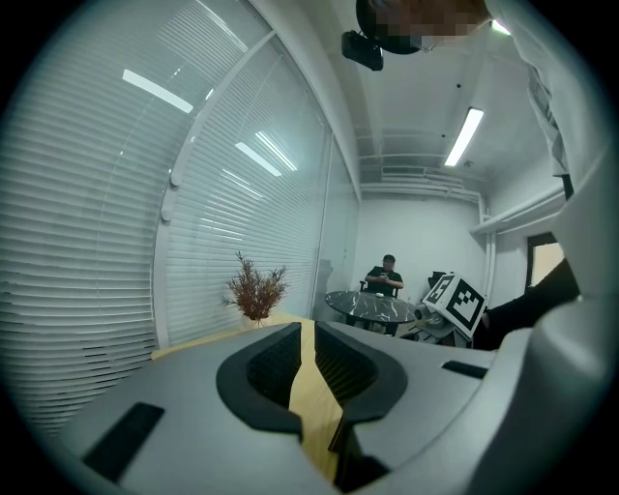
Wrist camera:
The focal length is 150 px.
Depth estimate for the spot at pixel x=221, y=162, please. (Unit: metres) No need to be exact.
0.4m
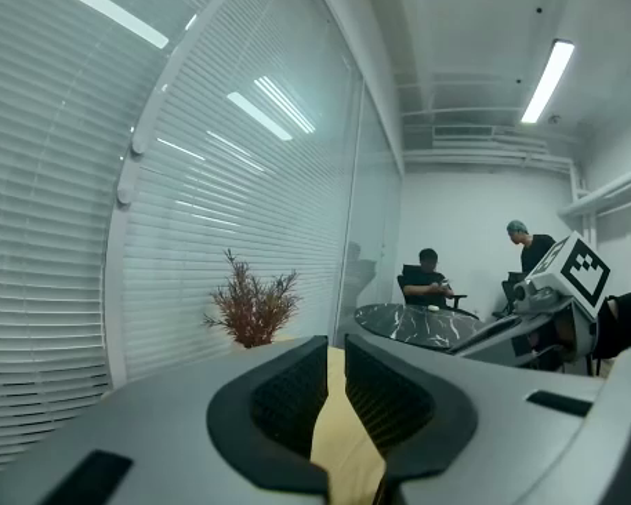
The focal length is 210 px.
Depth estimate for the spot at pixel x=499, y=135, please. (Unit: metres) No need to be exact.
2.2m
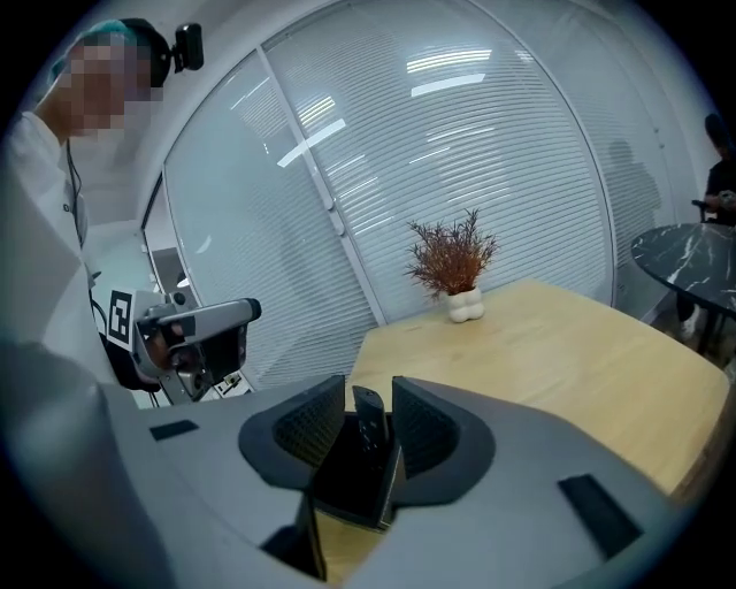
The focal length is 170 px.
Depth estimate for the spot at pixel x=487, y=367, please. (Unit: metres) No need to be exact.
0.3m
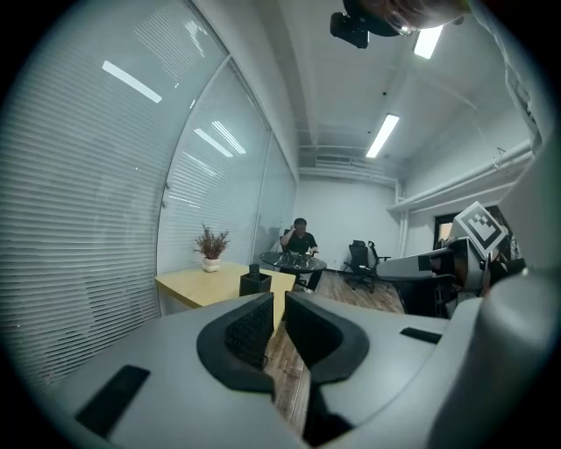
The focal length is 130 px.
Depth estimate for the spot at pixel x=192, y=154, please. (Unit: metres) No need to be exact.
0.7m
